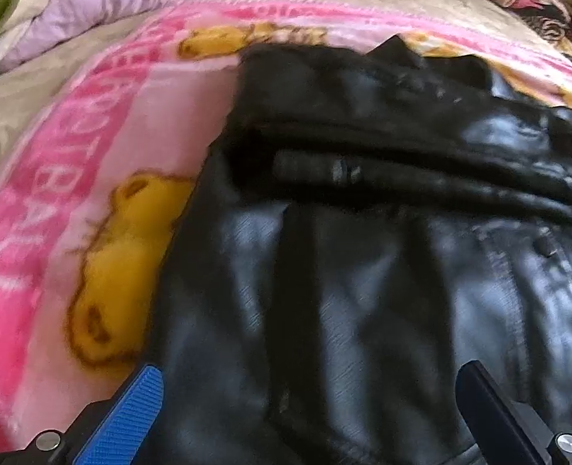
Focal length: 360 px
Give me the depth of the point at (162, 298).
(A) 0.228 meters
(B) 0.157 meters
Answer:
B
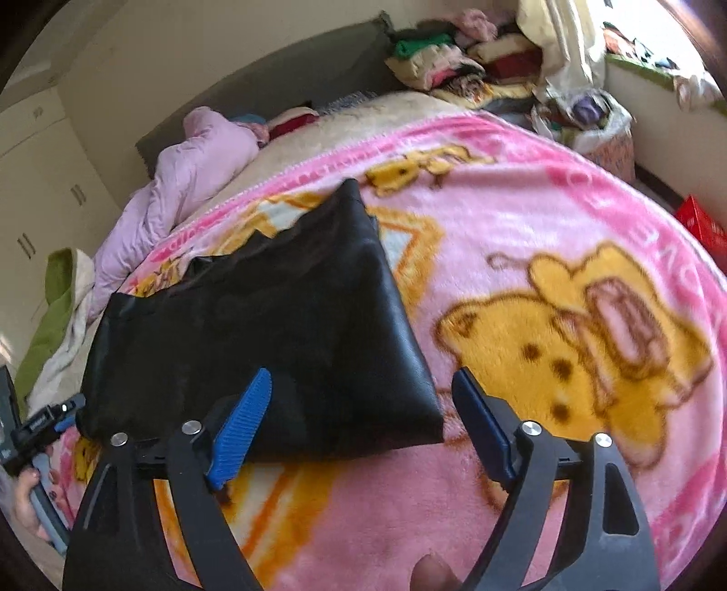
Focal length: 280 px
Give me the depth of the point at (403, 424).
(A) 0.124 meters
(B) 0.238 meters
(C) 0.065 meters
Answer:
A
